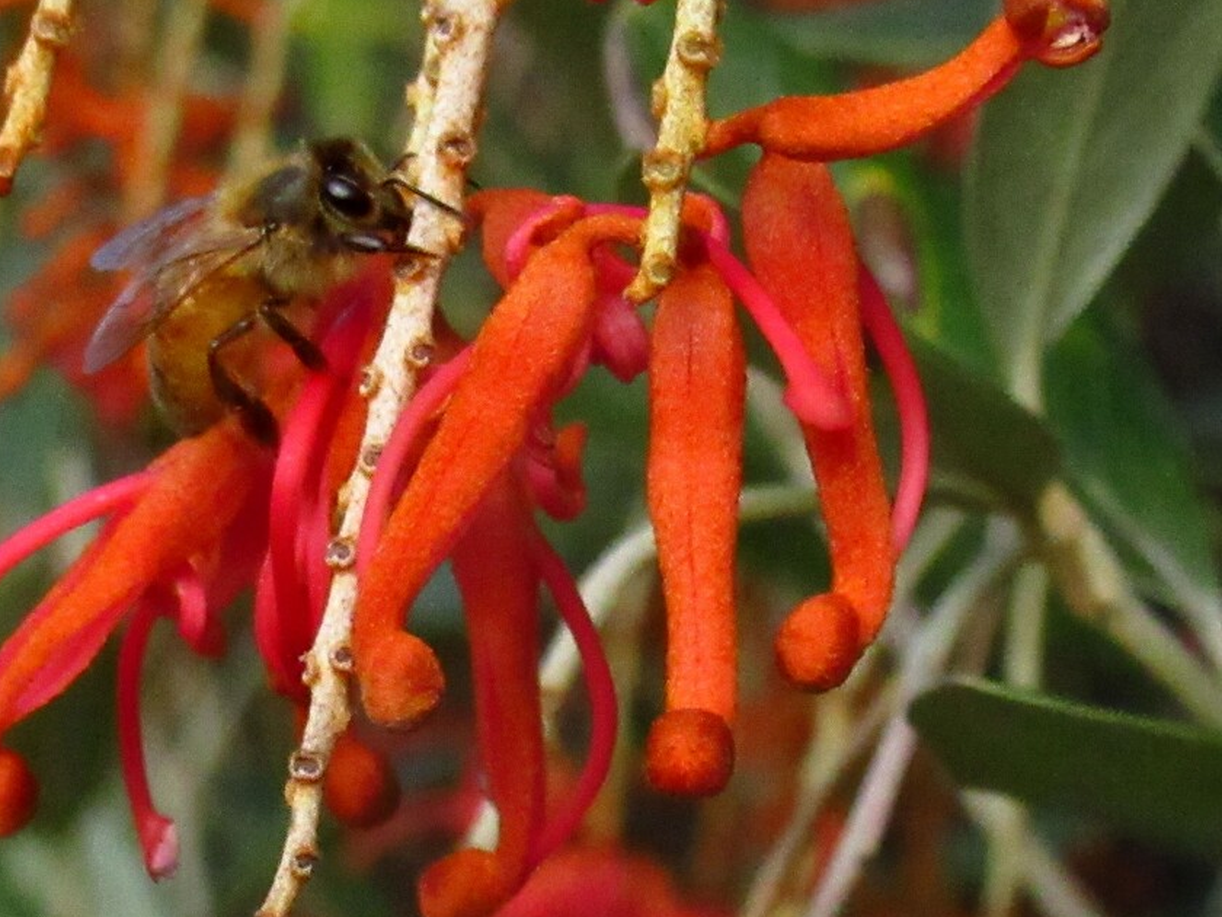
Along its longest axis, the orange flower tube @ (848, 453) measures 1.8 centimeters.
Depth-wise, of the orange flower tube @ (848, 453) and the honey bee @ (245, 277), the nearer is the orange flower tube.
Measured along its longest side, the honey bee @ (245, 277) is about 1.6 centimeters.
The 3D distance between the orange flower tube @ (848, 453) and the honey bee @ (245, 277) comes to 4.2 centimeters.
